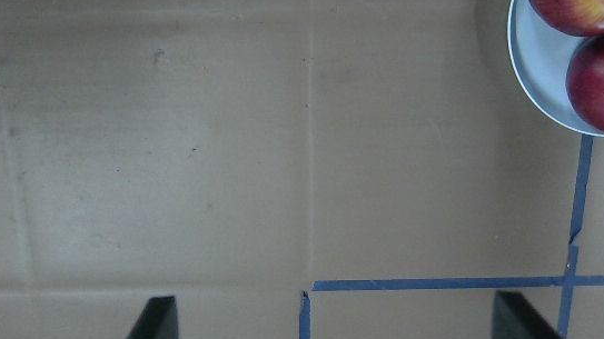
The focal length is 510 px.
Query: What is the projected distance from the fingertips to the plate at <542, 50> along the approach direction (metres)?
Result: 0.254 m
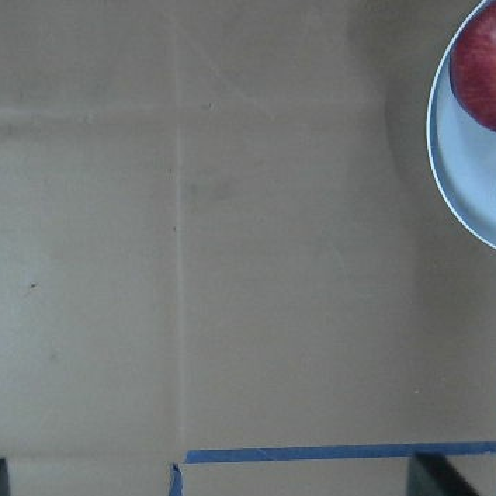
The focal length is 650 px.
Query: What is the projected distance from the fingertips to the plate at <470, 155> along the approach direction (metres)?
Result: 0.255 m
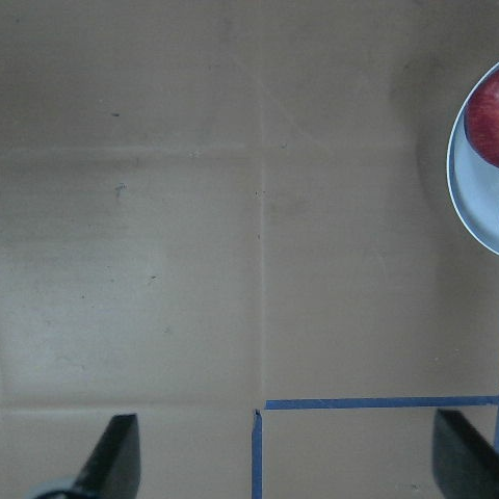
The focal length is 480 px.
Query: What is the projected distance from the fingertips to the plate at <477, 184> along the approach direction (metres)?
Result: 0.255 m
